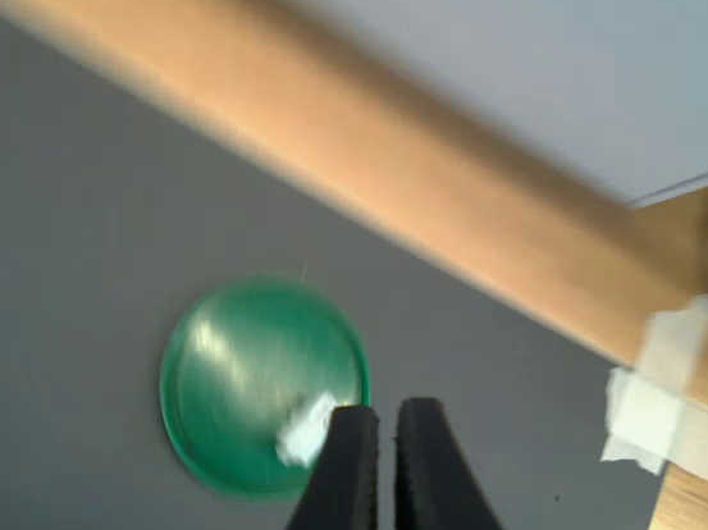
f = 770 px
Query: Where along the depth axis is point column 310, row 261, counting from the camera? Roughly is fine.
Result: about 0.34 m
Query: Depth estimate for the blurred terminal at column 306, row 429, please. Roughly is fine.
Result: about 0.33 m
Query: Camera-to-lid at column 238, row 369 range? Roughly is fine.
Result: about 0.33 m
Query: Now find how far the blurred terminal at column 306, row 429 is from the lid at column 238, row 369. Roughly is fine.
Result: about 0.04 m
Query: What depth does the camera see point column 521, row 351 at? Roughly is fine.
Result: about 0.36 m
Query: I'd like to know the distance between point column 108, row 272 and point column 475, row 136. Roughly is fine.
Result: about 0.18 m
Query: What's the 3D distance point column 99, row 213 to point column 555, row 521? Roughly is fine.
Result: about 0.24 m
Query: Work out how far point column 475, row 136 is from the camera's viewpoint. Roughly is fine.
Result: about 0.37 m
